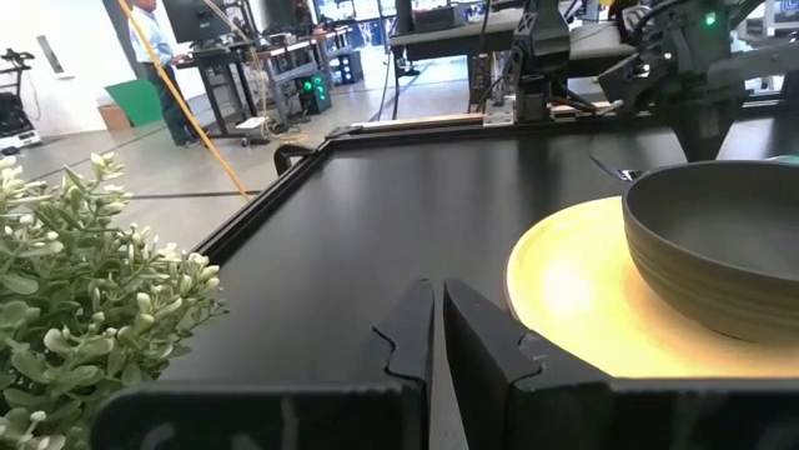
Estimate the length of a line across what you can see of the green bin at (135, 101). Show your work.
Physical size: about 57.2 cm
Edge pixels: (128, 82), (142, 124)
Size in pixels = sqrt((142 - 128)^2 + (124 - 82)^2) = 44 px
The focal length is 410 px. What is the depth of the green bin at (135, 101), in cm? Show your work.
Distance from the camera = focal length * physical size / size in pixels = 410 * 57.2 / 44 = 533.0 cm
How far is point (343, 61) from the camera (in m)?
5.005
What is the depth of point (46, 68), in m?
5.085
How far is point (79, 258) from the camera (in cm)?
14.3
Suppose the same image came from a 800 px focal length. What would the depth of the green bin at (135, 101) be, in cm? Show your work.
Distance from the camera = focal length * physical size / size in pixels = 800 * 57.2 / 44 = 1040.0 cm
